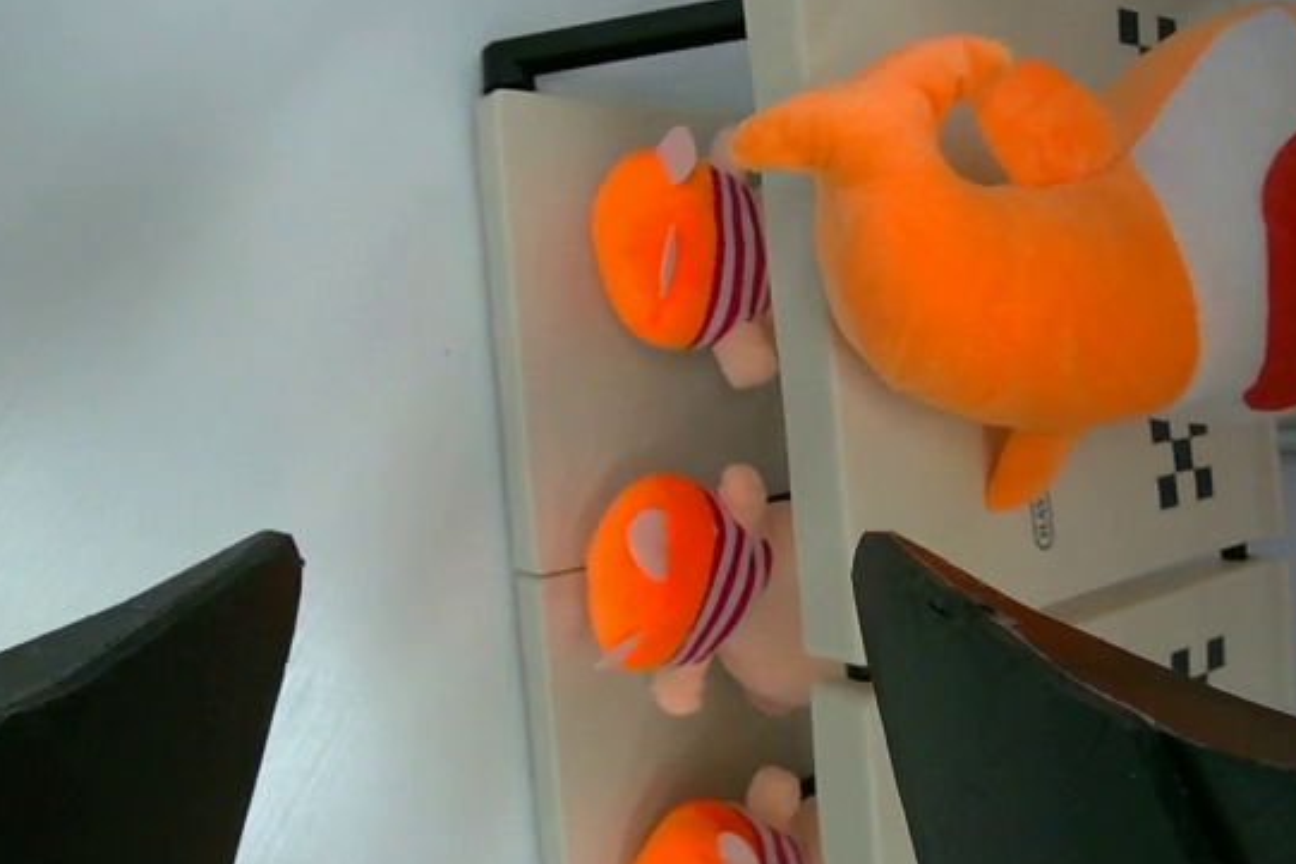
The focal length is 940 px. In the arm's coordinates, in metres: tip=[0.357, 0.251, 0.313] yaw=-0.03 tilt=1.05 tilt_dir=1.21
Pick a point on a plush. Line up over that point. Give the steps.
Plush: pixel (1160, 259)
Where the gripper would land: (245, 520)
Offset right in the image ~ 0.162 m
Offset up in the image ~ 0.069 m
Image right, in the arm's axes = (cos(yaw), sin(yaw)) = (cos(-0.03), sin(-0.03)) = (1.000, -0.030)
Image up, in the arm's axes = (-sin(yaw), cos(yaw)) = (0.030, 1.000)
Move = offset right * image right + offset up * image up = 0.162 * (1.000, -0.030) + 0.069 * (0.030, 1.000) = (0.164, 0.064) m
Target = tip + move = (0.357, 0.251) + (0.164, 0.064) = (0.521, 0.315) m
Distance to move = sqrt(0.164**2 + 0.064**2) = 0.176 m
Lined up to begin with (within 0.02 m)? 0.176 >= 0.02, so no
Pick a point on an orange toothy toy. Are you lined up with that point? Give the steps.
Orange toothy toy: pixel (691, 568)
Where the gripper would land: (245, 520)
Offset right in the image ~ 0.165 m
Offset up in the image ~ -0.018 m
Image right, in the arm's axes = (cos(yaw), sin(yaw)) = (cos(-0.03), sin(-0.03)) = (1.000, -0.030)
Image up, in the arm's axes = (-sin(yaw), cos(yaw)) = (0.030, 1.000)
Move = offset right * image right + offset up * image up = 0.165 * (1.000, -0.030) + (-0.018) * (0.030, 1.000) = (0.164, -0.023) m
Target = tip + move = (0.357, 0.251) + (0.164, -0.023) = (0.521, 0.228) m
Distance to move = sqrt(0.164**2 + (-0.023)**2) = 0.166 m
Lined up (within 0.02 m)? 0.166 >= 0.02, so no
